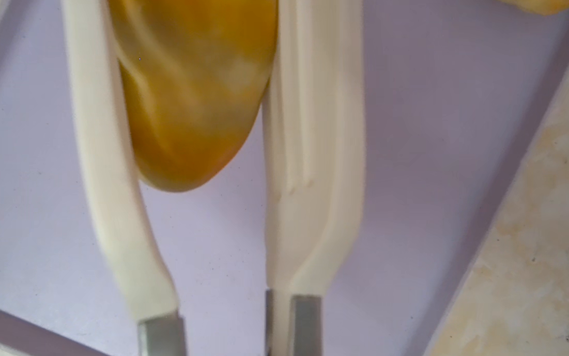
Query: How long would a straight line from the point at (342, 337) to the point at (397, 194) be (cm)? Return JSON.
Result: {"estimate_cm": 8.4}
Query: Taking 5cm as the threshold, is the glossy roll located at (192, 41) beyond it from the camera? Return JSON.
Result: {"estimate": true}
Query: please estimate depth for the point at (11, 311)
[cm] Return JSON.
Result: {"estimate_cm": 15.2}
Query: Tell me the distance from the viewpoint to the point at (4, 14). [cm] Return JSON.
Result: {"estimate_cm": 14.8}
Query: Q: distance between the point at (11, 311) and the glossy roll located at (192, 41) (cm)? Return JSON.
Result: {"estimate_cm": 16.6}
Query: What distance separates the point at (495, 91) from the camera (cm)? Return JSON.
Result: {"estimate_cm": 22.7}
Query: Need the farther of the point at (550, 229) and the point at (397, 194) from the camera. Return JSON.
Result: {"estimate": "point at (550, 229)"}
